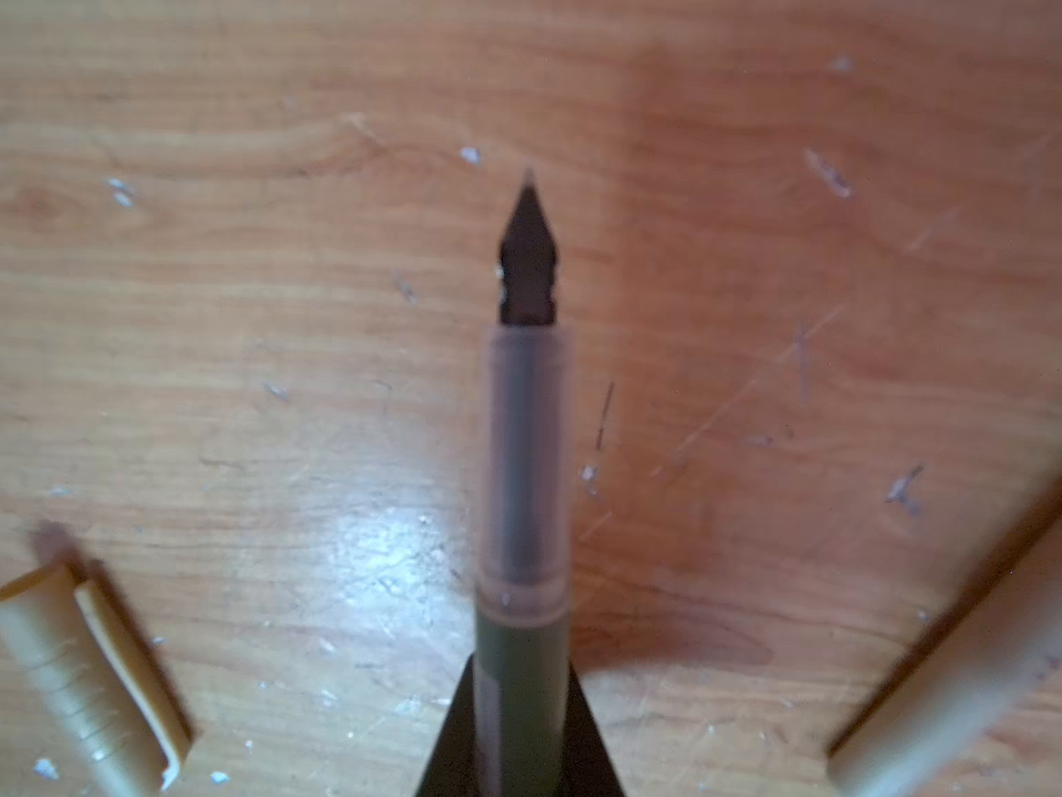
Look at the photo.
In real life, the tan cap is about 5.6 cm long.
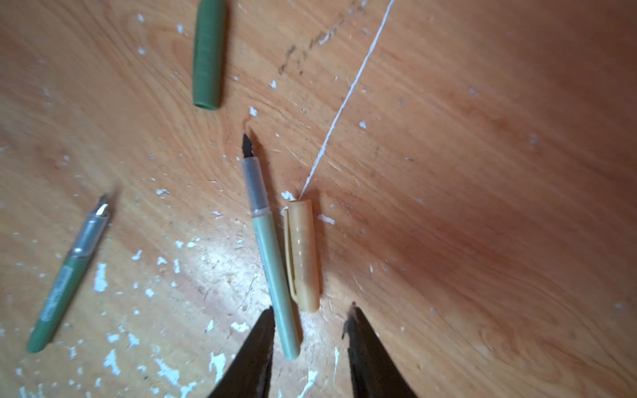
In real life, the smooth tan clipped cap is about 6.1 cm long.
